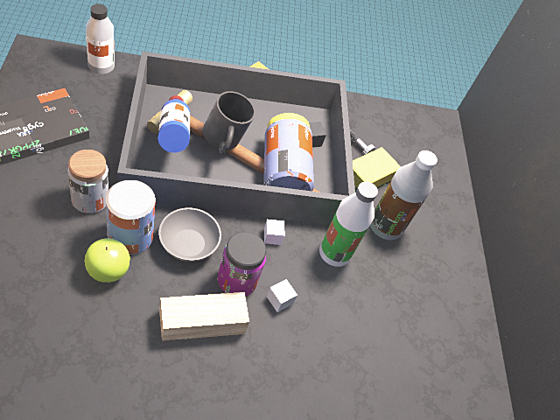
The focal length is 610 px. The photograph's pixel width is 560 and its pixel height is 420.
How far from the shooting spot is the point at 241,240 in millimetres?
922

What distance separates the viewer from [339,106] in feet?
3.911

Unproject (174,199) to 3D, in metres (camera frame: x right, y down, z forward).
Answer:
(-0.180, -0.019, 1.039)

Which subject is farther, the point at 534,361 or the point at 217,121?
the point at 217,121

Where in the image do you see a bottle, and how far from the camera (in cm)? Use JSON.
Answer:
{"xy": [174, 125], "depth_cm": 100.0}

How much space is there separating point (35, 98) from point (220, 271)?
0.490 meters

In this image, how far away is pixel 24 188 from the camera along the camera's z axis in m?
1.016

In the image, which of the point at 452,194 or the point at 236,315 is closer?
the point at 236,315

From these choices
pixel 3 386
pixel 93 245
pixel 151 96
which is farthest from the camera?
pixel 151 96

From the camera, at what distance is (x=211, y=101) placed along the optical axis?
1218 millimetres

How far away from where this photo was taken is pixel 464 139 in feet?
4.277

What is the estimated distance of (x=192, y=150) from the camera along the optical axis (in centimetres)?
113.5

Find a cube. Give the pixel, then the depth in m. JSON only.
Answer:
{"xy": [274, 232], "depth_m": 1.031}

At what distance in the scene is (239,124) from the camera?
1.054m

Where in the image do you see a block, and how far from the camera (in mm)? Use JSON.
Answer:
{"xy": [203, 316], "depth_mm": 902}

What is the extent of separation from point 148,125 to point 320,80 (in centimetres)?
34.8

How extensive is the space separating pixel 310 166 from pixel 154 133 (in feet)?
0.998

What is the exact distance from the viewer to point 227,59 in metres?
2.517

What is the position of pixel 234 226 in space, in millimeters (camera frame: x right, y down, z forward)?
(-80, 28, 1058)

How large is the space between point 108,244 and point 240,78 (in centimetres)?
45.8
